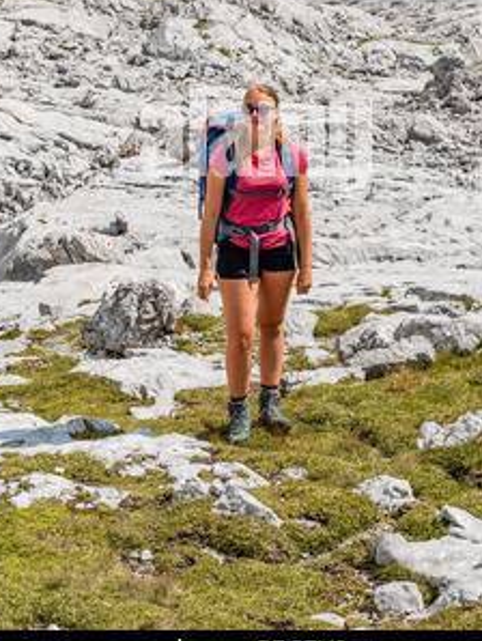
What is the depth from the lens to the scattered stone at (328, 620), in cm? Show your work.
Opposite edges: (309, 620), (346, 623)
Real size across the line of sight ≈ 34.6 cm
Size in pixels = √((346 - 309)² + (623 - 620)²) = 37 px
Focal length ≈ 1070 px
Depth = focal length × real size / size in pixels = 1070 × 34.6 / 37 = 1000.6 cm
